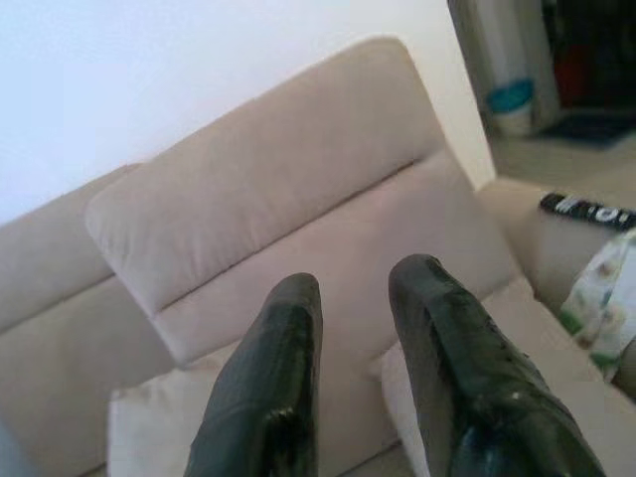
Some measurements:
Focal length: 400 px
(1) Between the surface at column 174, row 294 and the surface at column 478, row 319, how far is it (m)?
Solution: 0.653
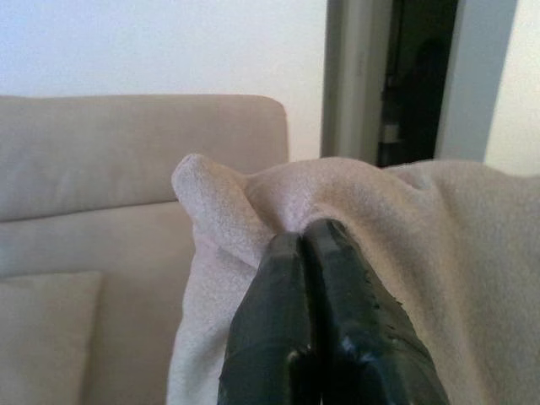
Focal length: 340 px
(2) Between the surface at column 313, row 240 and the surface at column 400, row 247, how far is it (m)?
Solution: 0.033
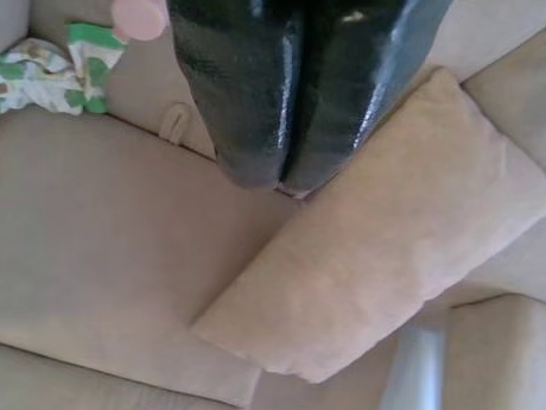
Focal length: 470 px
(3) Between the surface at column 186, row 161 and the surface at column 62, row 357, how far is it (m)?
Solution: 0.397
